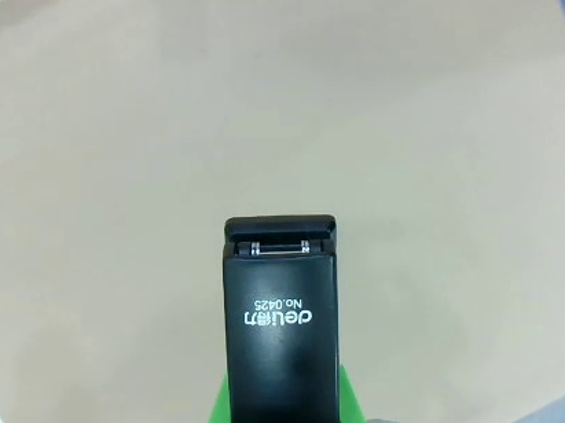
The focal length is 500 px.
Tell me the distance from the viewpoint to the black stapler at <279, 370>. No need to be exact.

11 centimeters

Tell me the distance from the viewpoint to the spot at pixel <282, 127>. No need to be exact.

36 centimeters

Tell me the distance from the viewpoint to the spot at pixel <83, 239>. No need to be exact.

36 centimeters

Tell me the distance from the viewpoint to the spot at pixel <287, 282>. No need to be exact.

11 centimeters

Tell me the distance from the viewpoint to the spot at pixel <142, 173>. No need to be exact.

36 centimeters

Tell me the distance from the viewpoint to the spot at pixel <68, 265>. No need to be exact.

37 centimeters

